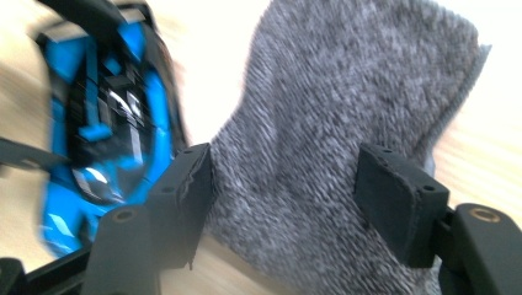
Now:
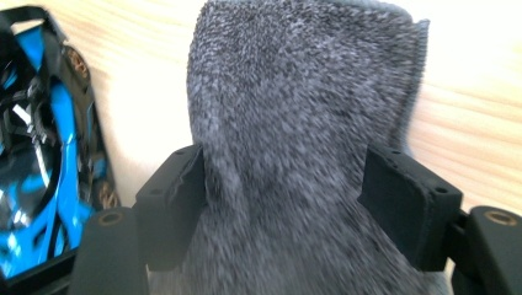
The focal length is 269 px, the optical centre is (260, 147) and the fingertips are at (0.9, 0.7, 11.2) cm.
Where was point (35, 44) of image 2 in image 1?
[135, 36]
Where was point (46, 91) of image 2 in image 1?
[143, 78]
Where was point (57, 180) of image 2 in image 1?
[150, 164]
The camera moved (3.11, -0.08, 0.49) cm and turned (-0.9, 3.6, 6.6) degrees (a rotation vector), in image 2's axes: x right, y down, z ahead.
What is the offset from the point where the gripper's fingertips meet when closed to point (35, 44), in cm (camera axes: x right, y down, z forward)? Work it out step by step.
In image 1: (135, 36)
Lens distortion: small
With the camera's turn undone = (135, 36) rotated by (0.9, -3.6, -6.6) degrees = (100, 44)
Shift in x = 100 - 35 = 65 px
Pixels from centre = 100 - 260 = -160 px
Depth = (focal length · move right - pixels from centre · move ahead) / shift = (269 · 3.11 - (-160) · 0.49) / 65 = (836.59 - (-78.4)) / 65 = 914.99 / 65 = 14.1 cm
Right of the camera ≈ -12.0 cm
Down from the camera ≈ -5.4 cm
Offset = (right, down, depth) - fingertips = (-12.0, -5.4, 14.1) - (0.9, 0.7, 11.2) = (-12.9, -6.1, 2.9) cm
Between the fingers? no
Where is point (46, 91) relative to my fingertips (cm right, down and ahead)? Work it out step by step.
In image 1: (143, 78)
Lens distortion: small
With the camera's turn undone = (143, 78) rotated by (0.9, -3.6, -6.6) degrees = (114, 87)
Shift in x = 114 - 46 = 68 px
Pixels from centre = 114 - 260 = -146 px
Depth = (focal length · move right - pixels from centre · move ahead) / shift = (269 · 3.11 - (-146) · 0.49) / 68 = (836.59 - (-71.54)) / 68 = 908.13 / 68 = 13.4 cm
Right of the camera = (x - centre x) · depth / focal length = (46 - 260) · 13.4 / 269 = -10.7 cm
Down from the camera = (y - centre y) · depth / focal length = (91 - 147) · 13.4 / 269 = -2.8 cm
Offset = (right, down, depth) - fingertips = (-10.7, -2.8, 13.4) - (0.9, 0.7, 11.2) = (-11.6, -3.5, 2.2) cm
Between the fingers? no
